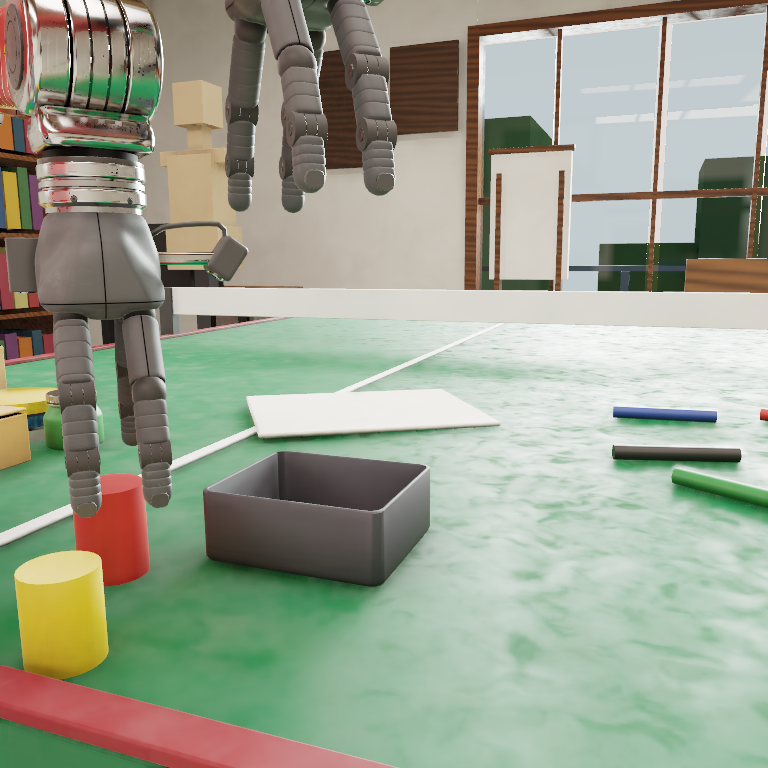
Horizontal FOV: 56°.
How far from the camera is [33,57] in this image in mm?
370

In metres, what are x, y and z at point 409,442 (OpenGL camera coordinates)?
(0.028, -0.065, -0.794)

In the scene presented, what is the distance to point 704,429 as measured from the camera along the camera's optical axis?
844 millimetres

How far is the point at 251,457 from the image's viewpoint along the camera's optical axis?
738mm

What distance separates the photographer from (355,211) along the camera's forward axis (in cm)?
577.0

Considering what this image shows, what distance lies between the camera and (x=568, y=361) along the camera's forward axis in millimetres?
1398

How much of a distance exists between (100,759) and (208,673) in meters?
0.064

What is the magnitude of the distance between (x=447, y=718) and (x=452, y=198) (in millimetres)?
5412

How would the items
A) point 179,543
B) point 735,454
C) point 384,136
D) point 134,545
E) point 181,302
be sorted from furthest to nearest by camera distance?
point 181,302
point 735,454
point 179,543
point 134,545
point 384,136

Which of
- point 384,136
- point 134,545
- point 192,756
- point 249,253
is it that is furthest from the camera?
point 249,253

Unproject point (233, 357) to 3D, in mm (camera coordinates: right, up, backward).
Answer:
(-313, 55, -1486)

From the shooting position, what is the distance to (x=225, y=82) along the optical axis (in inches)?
235.79

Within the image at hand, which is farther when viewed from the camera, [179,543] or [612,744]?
[179,543]

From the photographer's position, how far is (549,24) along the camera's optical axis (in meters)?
4.956

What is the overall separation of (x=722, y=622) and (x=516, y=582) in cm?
11.8

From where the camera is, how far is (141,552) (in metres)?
0.461

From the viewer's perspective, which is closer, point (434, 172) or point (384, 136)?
point (384, 136)

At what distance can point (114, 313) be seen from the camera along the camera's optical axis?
404 mm

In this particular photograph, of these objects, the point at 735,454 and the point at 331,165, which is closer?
the point at 735,454

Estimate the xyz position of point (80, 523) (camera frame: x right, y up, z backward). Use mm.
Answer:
(-189, -87, -445)

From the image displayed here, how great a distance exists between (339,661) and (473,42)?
5492 millimetres

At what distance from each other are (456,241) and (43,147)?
526.8cm

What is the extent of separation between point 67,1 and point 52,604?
1.018ft
